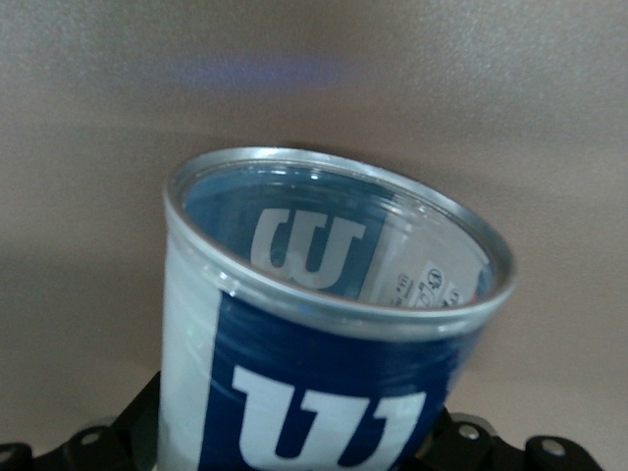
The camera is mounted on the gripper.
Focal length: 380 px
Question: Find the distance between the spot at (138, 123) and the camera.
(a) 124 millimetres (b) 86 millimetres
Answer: a

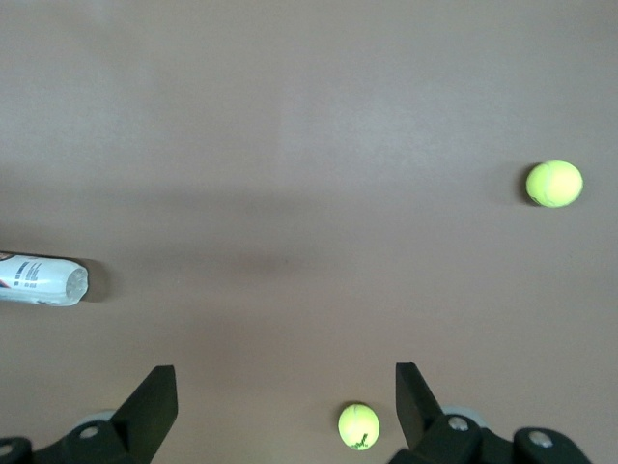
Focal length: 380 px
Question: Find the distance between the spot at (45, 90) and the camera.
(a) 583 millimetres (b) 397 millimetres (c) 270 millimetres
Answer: a

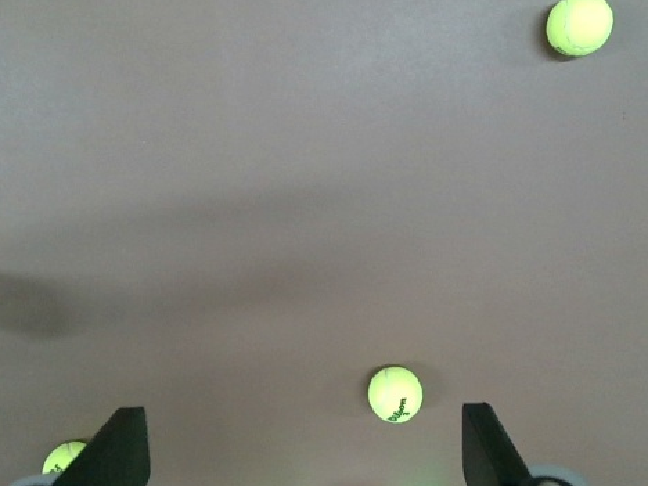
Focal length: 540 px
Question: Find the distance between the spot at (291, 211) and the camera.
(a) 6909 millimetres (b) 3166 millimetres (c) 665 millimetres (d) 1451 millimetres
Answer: c

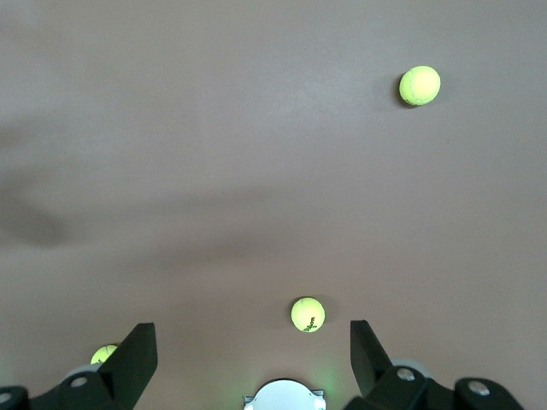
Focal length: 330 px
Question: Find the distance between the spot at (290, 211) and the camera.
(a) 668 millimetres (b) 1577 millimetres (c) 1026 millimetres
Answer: a

